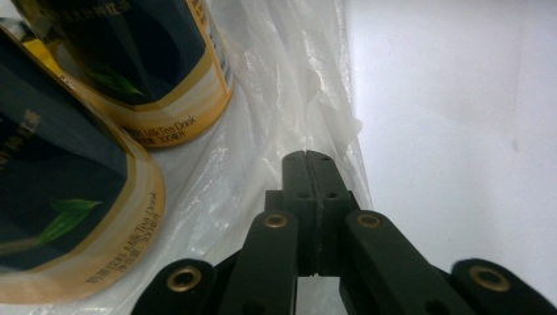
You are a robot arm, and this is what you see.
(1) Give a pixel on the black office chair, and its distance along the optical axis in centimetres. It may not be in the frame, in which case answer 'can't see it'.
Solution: can't see it
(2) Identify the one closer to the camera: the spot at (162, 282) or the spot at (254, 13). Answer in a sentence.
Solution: In the comparison between the spot at (162, 282) and the spot at (254, 13), the closer to the camera is the spot at (162, 282).
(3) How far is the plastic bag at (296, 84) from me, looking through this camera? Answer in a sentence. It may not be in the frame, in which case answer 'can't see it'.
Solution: The depth of the plastic bag at (296, 84) is 12.7 cm.
